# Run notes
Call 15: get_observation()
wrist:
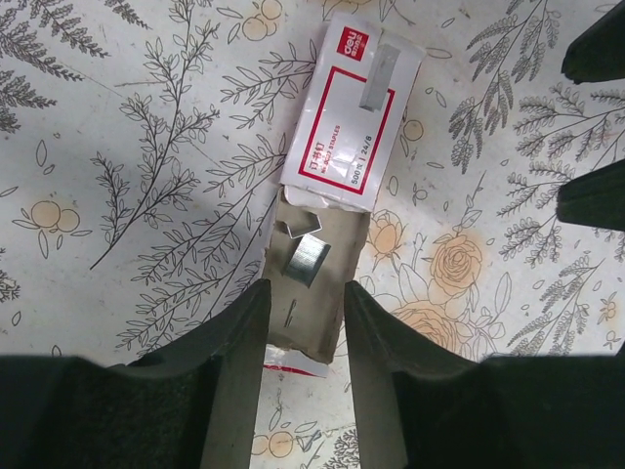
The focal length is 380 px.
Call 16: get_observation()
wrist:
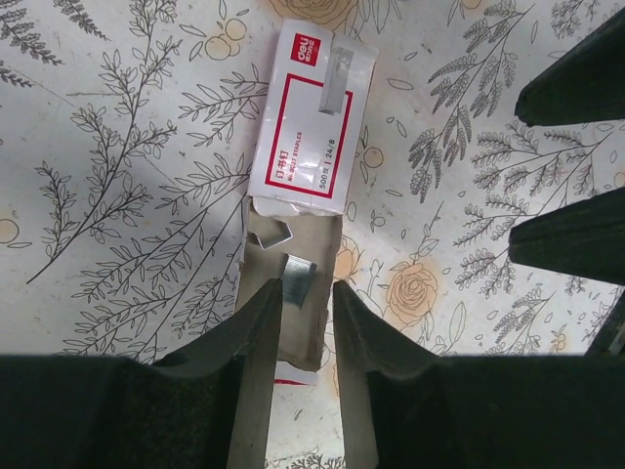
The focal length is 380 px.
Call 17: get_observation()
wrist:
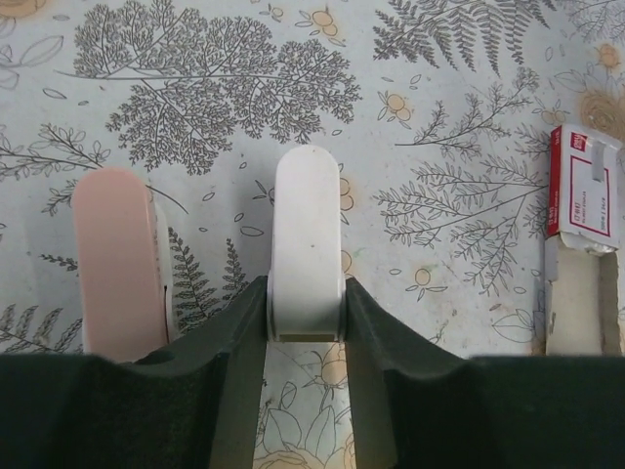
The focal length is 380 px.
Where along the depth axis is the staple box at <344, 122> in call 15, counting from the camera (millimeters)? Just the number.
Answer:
145
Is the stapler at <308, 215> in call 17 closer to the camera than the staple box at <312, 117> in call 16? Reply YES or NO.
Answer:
YES
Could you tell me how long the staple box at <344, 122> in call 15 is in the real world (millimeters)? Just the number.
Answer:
72
